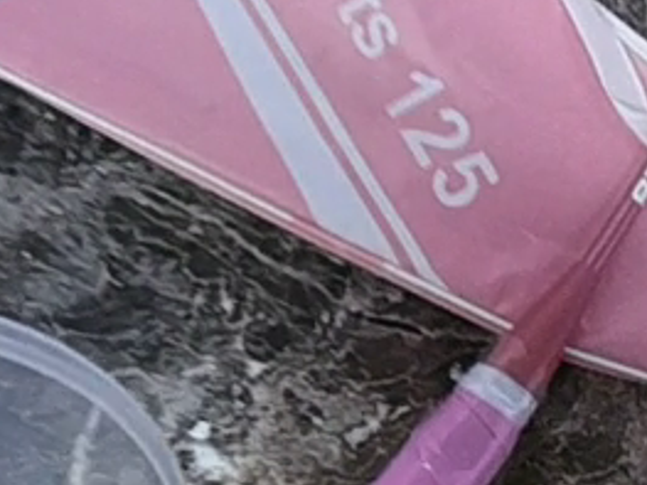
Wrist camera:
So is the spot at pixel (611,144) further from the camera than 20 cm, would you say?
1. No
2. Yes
2
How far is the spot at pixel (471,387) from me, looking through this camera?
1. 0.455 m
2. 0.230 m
2
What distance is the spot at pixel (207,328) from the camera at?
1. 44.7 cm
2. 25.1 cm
2
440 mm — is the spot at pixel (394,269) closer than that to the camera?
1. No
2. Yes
2
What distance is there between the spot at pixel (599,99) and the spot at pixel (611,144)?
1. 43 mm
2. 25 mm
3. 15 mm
3
